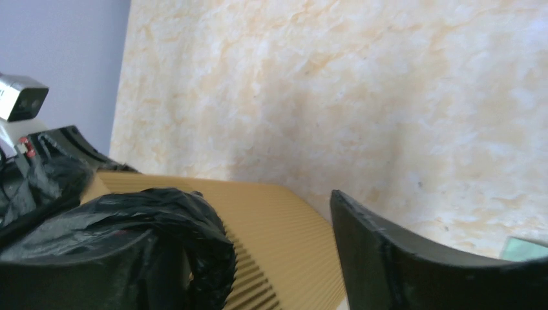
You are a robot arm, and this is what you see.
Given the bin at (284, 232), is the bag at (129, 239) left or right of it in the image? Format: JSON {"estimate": "left"}
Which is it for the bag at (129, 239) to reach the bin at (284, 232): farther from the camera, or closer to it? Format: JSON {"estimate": "farther"}
